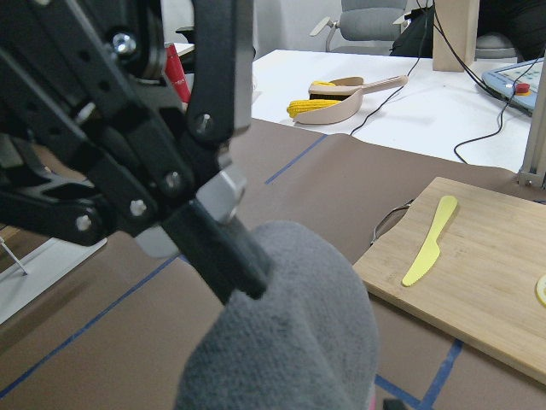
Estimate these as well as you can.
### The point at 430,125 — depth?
97.1 centimetres

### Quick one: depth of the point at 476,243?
49.4 centimetres

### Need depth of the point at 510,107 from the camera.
96.0 centimetres

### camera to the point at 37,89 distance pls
13.8 centimetres

